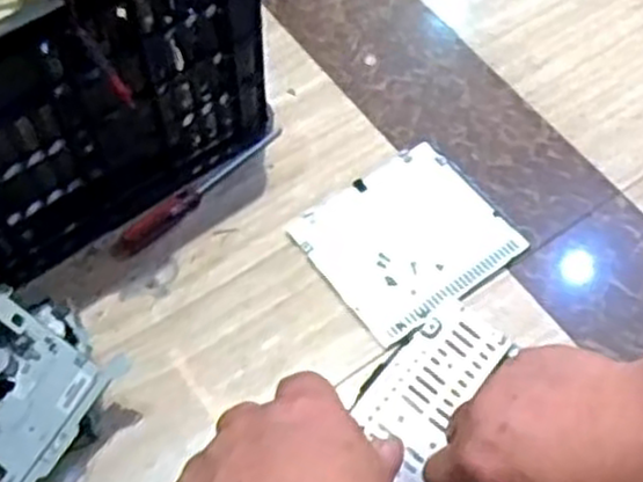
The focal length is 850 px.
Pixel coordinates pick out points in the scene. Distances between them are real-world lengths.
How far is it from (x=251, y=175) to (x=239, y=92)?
0.305 ft

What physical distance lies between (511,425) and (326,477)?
0.133m

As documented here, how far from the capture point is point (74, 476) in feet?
2.327

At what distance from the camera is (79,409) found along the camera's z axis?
677 mm

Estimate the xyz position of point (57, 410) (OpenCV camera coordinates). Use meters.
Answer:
(-0.210, 0.135, 0.680)

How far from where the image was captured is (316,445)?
281 millimetres

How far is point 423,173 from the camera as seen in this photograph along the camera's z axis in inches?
33.82

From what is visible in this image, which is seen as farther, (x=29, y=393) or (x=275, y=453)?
(x=29, y=393)

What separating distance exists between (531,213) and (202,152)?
33.2 centimetres

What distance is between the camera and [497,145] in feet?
2.868

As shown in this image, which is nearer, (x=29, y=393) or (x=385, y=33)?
(x=29, y=393)

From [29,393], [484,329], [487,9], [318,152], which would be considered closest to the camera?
[484,329]

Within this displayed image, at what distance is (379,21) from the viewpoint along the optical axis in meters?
0.968

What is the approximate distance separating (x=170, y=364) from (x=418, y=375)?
0.963 ft

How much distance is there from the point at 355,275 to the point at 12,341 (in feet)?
1.009

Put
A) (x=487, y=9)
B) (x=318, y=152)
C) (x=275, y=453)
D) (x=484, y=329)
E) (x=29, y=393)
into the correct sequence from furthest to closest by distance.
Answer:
(x=487, y=9)
(x=318, y=152)
(x=29, y=393)
(x=484, y=329)
(x=275, y=453)

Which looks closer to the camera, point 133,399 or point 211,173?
point 133,399

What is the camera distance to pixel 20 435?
2.232 feet

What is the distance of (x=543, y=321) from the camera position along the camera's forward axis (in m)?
0.776

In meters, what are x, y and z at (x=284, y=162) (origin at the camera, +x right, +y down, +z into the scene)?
(-0.038, -0.080, 0.867)

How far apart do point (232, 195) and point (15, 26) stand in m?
0.317

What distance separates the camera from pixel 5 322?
2.333ft

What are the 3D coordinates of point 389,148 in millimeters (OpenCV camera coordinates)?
(71, -95, 874)
